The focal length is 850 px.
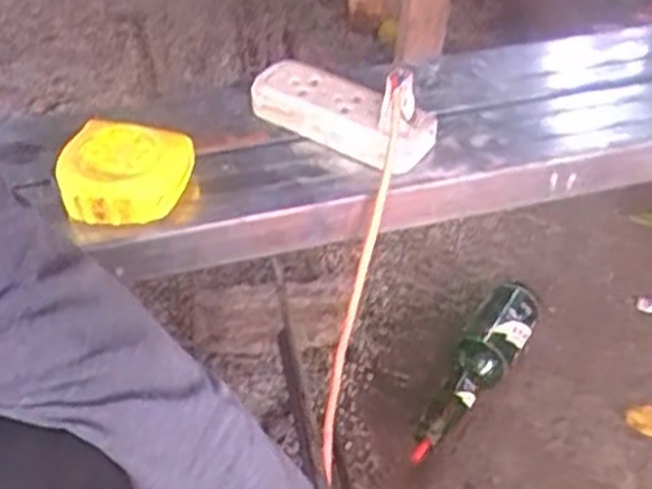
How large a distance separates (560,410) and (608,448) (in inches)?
2.66

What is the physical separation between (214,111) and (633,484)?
0.578 meters

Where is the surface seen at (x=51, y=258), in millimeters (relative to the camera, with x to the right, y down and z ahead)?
(-107, 5, 332)

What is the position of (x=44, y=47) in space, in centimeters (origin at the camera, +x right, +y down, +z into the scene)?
(-51.1, -35.8, 155.1)

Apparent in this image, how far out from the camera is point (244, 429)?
17.37 inches

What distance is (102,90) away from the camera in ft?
4.754

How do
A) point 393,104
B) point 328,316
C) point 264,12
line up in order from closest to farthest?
point 393,104
point 328,316
point 264,12

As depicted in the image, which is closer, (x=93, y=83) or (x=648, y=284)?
(x=648, y=284)

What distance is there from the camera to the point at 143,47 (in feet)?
4.999

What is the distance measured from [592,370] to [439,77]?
479mm

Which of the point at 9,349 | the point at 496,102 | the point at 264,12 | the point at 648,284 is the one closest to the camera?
the point at 9,349

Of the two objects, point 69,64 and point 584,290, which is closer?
point 584,290

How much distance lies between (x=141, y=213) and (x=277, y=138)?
0.141m

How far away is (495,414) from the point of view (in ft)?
3.125

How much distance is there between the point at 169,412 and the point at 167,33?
1.357 m

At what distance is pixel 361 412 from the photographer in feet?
3.082

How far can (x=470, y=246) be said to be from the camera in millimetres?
1164

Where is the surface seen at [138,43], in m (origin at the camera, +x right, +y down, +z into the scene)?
(-0.333, -0.357, 1.516)

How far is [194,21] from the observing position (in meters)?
1.644

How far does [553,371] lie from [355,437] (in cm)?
28.0

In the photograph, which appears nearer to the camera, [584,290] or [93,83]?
[584,290]

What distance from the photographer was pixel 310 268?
1.115 m

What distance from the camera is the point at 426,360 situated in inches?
38.68
